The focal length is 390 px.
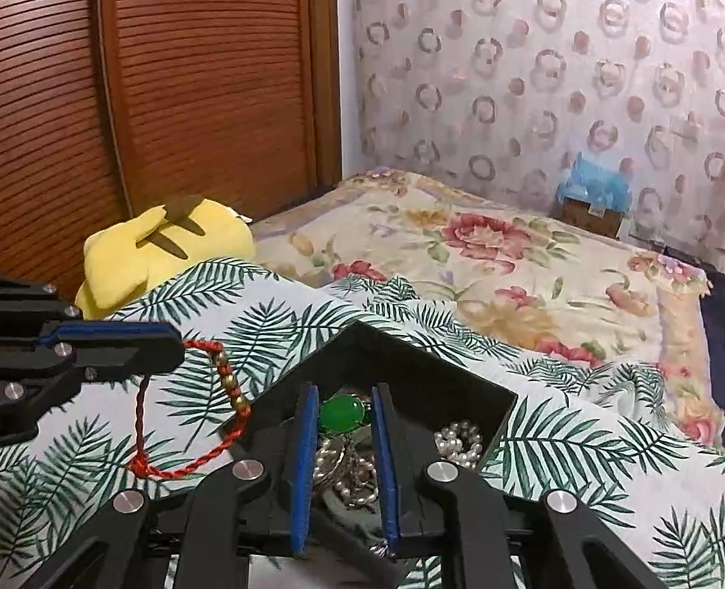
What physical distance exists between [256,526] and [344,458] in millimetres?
157

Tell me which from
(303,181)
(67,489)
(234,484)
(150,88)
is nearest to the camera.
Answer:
(234,484)

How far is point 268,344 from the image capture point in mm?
341

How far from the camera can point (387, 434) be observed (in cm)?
9.5

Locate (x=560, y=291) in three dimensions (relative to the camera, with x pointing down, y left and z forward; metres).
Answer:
(-0.009, -0.506, 0.906)

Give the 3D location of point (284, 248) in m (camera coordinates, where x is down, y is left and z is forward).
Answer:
(-0.113, 0.190, 0.940)

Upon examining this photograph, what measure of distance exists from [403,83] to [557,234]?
1.32 m

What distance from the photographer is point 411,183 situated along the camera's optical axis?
139.6cm

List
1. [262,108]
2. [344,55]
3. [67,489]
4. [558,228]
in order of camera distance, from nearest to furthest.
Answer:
1. [67,489]
2. [262,108]
3. [558,228]
4. [344,55]

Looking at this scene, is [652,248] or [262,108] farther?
[652,248]

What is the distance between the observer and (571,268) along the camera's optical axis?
99.4 centimetres

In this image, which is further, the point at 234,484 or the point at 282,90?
the point at 282,90

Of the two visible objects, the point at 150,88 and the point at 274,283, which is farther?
the point at 150,88

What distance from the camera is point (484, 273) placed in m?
0.96

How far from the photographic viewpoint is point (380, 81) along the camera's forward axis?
200.0 centimetres

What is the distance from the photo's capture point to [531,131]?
67.98 inches

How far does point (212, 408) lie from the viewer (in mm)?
281

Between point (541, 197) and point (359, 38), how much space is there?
4.451 ft

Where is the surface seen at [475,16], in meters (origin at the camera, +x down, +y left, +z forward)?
(-1.399, -0.585, 1.540)

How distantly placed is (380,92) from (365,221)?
129.6cm

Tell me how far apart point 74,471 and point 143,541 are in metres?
0.26

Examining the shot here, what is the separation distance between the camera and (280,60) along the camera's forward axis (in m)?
1.06

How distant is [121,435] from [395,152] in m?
2.20
